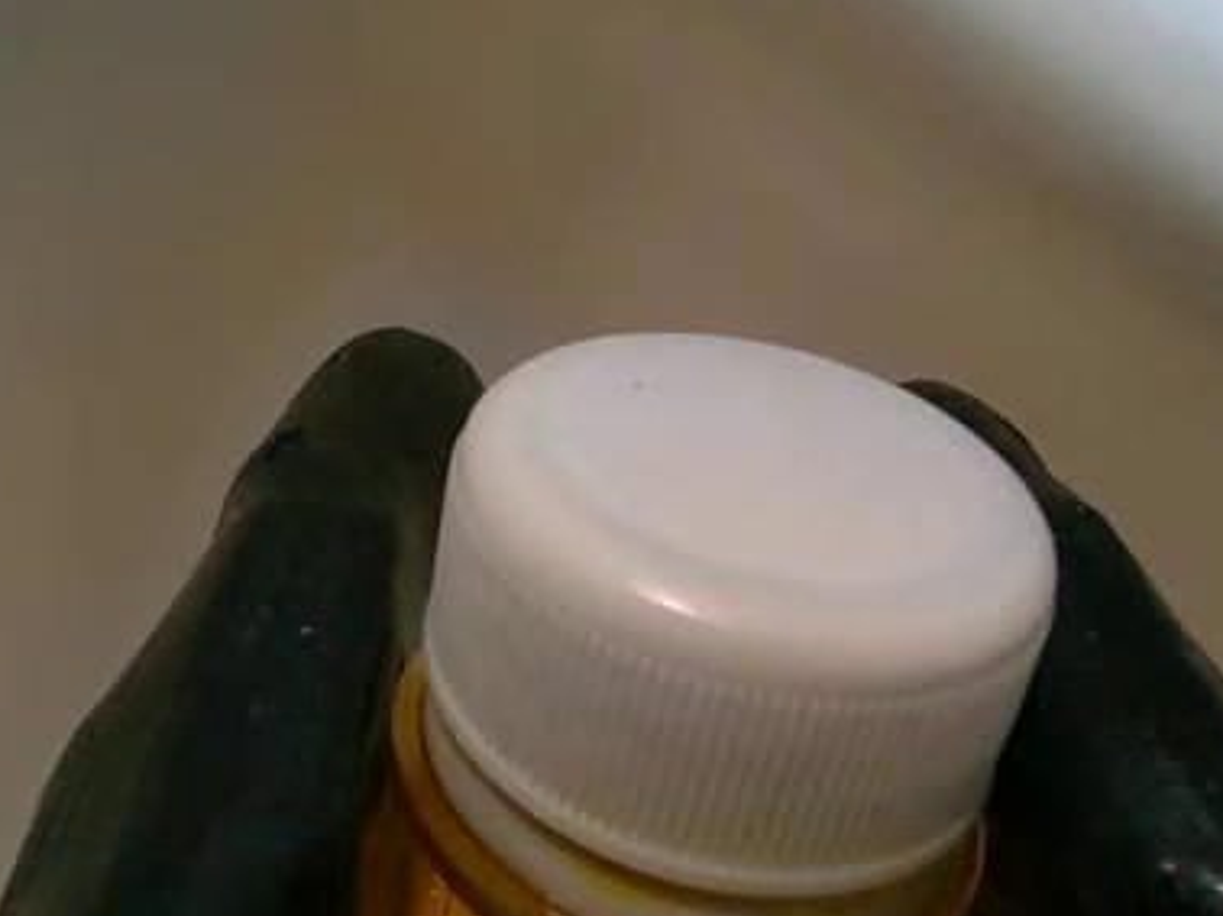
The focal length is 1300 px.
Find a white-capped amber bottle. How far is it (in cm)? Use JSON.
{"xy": [739, 616], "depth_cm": 5.5}
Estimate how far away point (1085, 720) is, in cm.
6.1
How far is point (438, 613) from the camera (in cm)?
6.2
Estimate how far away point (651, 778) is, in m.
0.055
